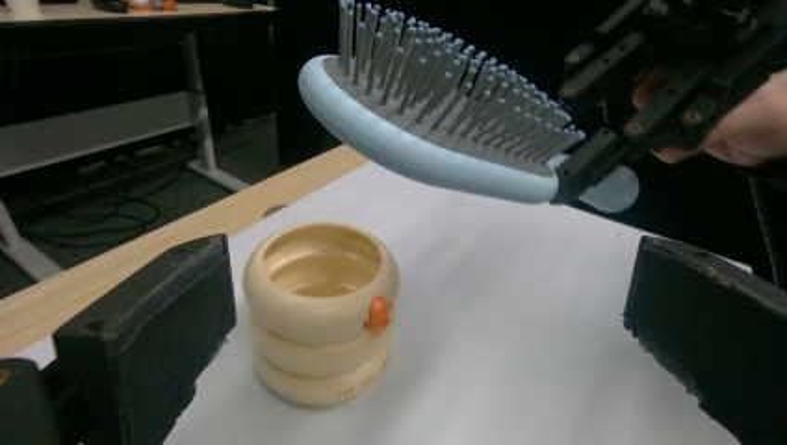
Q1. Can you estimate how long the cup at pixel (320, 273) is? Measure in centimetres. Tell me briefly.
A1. In real life, the cup at pixel (320, 273) is about 13 centimetres long.

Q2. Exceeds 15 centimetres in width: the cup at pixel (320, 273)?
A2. No.

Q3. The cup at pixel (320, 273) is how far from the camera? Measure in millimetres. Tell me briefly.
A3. The camera sees the cup at pixel (320, 273) at a depth of 315 millimetres.

